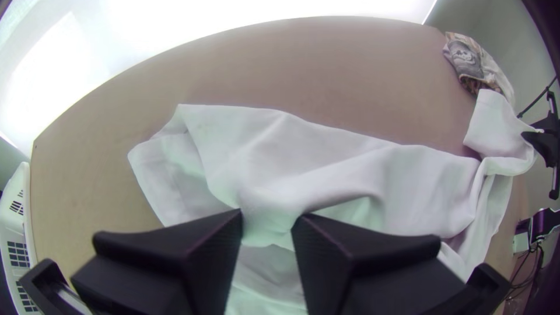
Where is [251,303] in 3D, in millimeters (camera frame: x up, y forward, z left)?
(-120, 138, 12)

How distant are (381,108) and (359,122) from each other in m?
0.049

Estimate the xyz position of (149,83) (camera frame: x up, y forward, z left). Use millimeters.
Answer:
(110, 233, 164)

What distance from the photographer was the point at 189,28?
0.422 metres

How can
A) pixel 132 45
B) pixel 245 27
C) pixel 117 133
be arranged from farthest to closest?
pixel 132 45
pixel 245 27
pixel 117 133

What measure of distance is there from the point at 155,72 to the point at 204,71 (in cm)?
8.0

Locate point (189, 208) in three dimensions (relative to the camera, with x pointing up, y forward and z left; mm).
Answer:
(-42, 168, 68)

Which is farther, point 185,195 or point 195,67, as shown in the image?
point 195,67

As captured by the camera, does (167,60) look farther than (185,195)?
Yes

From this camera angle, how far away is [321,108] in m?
0.222

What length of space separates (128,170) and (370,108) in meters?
0.301

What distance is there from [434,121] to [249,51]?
30.2 centimetres

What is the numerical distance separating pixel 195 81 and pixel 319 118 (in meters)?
0.161

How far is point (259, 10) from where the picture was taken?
44.6 cm

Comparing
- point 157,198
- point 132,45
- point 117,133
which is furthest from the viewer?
point 132,45

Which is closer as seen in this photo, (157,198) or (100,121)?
(157,198)

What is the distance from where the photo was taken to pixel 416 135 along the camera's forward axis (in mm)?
217

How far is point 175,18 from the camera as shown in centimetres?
37.7

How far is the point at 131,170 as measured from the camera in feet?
0.620

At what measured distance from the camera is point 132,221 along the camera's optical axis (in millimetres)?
170

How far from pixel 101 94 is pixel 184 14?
308 mm

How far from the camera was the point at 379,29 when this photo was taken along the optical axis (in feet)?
1.012

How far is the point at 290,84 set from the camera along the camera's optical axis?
23.3 centimetres
